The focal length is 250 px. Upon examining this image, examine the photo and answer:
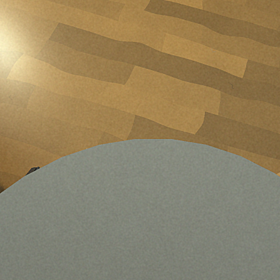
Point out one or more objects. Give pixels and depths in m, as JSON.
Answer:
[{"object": "bottle", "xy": [147, 235], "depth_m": 0.016}]

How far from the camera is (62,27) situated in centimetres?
22.0

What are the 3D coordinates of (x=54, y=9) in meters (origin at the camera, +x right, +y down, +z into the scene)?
(-0.077, -0.118, 0.227)

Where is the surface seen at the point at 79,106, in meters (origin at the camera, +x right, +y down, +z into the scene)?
(-0.045, -0.025, 0.189)

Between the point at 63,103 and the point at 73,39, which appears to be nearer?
the point at 63,103

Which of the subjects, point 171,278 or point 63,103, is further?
point 63,103

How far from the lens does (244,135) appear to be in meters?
0.190

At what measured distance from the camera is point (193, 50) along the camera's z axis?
221mm

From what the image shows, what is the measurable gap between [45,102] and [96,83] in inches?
1.64

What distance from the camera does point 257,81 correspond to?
0.212 metres

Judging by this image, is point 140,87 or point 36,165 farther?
point 140,87

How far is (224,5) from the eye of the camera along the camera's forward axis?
0.248 m

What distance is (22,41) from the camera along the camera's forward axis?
21.0 cm

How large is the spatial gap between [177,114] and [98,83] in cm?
6.7

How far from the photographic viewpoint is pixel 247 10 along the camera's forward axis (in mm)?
247

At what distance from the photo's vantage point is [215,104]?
0.655 feet

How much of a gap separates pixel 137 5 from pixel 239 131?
5.95 inches

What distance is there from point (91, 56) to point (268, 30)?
169 millimetres
